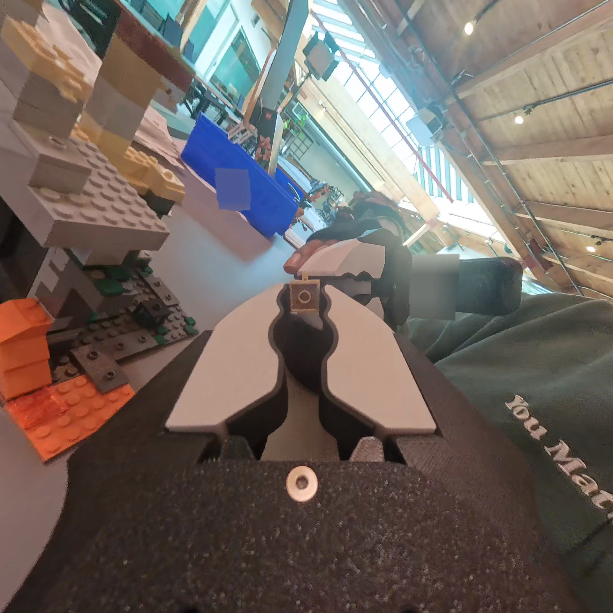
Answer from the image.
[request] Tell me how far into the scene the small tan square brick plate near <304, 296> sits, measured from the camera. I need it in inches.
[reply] Around 5.5 in.
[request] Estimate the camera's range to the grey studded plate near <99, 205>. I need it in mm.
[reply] Around 104 mm.
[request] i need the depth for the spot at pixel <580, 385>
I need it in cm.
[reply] Around 21.5 cm.
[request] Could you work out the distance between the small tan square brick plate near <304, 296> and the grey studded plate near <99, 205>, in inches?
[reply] Around 3.8 in.
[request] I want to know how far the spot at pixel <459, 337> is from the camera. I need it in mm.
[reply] Around 364 mm.
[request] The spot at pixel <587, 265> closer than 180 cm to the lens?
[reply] No.
